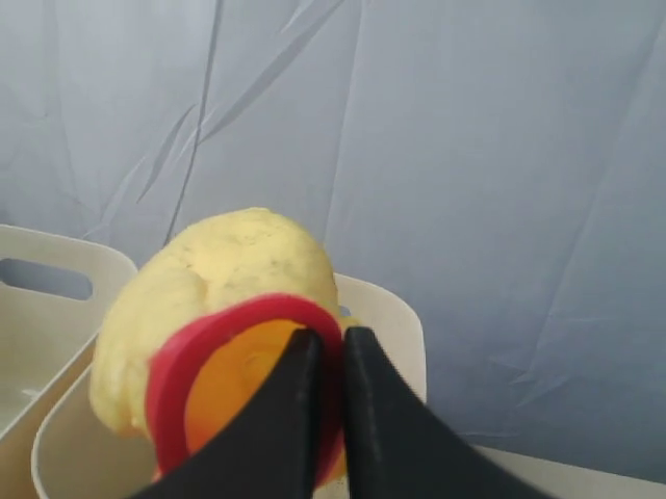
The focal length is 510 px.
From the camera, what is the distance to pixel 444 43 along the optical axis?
0.446 m

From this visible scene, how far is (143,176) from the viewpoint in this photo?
538 millimetres

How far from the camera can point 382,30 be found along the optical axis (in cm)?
45.0

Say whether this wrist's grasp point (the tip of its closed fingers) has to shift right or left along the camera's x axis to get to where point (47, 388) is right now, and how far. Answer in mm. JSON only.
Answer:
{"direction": "left", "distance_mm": 136}

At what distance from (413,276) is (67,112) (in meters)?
0.392

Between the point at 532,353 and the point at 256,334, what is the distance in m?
0.512

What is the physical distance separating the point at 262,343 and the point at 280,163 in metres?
0.406

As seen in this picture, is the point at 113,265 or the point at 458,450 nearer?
the point at 458,450

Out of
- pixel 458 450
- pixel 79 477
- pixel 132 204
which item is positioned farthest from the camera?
pixel 132 204

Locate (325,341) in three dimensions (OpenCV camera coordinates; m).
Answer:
(-0.001, 0.024, 0.107)

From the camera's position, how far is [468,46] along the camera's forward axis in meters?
0.445

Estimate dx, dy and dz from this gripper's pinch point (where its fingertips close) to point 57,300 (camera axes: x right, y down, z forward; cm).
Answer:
(-21.1, 2.5, 27.9)

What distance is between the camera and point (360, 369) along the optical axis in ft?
0.306

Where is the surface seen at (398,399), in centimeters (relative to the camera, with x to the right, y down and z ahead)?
(1.1, 2.8, 8.4)

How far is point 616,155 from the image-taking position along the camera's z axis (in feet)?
1.521

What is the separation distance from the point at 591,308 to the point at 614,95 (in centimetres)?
21.3

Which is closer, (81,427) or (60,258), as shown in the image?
(81,427)

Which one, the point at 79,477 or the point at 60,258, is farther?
the point at 60,258

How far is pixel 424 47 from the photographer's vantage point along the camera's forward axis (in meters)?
0.450

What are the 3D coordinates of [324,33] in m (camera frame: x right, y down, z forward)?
(-0.007, -0.172, 0.457)

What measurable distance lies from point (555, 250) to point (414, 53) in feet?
0.770

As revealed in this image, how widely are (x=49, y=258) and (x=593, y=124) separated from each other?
18.20 inches

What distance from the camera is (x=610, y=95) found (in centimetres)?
44.5

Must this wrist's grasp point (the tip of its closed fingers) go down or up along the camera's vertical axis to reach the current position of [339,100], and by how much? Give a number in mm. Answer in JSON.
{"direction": "up", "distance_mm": 151}

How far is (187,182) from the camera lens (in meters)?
0.533

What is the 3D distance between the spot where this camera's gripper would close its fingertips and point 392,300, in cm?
27.8

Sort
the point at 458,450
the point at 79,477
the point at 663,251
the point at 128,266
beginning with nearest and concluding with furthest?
the point at 458,450 < the point at 79,477 < the point at 128,266 < the point at 663,251
